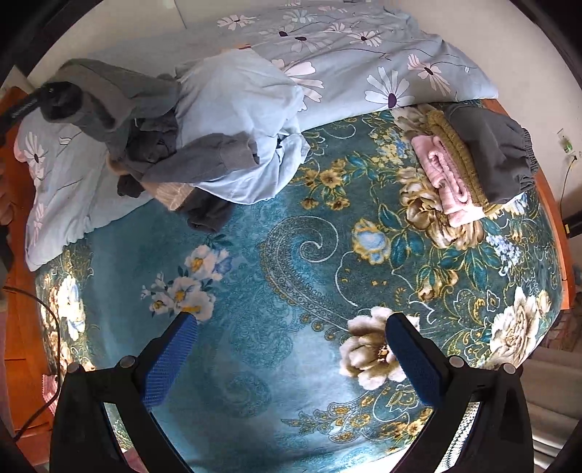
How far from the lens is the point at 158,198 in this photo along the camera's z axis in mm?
403

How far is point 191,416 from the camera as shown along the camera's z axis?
14.03 inches

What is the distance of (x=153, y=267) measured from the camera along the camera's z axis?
42.7cm

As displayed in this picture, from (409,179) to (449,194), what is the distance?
0.09 metres

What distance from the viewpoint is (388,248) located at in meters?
0.39

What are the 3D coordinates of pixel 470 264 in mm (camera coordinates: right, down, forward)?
(385, 33, 358)

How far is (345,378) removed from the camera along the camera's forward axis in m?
0.35

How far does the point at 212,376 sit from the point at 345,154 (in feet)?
1.75

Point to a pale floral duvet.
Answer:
[363,54]

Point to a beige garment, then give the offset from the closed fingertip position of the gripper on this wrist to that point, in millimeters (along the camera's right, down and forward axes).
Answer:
[168, 191], offset (-249, -154, 267)

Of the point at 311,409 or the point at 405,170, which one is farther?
the point at 405,170

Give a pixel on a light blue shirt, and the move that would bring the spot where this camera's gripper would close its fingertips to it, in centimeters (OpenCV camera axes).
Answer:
(236,120), offset (-9.6, -26.7, 21.4)

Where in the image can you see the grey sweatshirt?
(120,91)

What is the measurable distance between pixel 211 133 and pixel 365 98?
1.192 feet

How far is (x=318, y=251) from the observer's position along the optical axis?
1.310 feet

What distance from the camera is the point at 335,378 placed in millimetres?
351

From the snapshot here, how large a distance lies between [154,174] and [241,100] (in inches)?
8.28

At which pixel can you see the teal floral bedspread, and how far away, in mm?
(254, 291), 396 mm

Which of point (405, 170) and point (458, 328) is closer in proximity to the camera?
point (458, 328)

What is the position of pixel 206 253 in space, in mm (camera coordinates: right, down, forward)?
(-166, 8, 419)

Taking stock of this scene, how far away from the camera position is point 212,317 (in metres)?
0.39

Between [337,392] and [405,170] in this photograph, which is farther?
[405,170]
